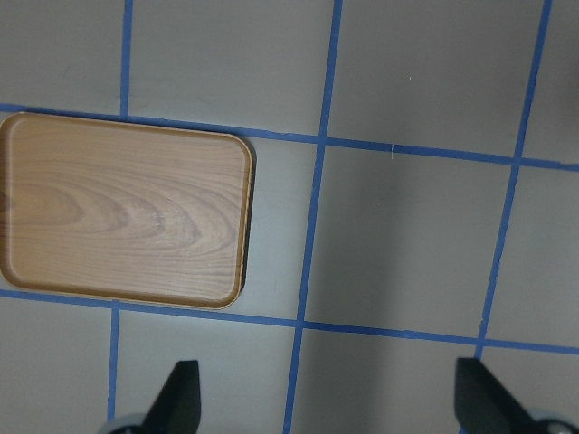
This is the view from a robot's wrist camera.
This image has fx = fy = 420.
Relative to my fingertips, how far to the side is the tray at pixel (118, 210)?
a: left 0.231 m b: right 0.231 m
a

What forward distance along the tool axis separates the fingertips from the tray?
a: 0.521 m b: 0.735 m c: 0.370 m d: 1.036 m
c

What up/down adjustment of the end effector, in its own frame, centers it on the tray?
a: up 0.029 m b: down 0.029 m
a

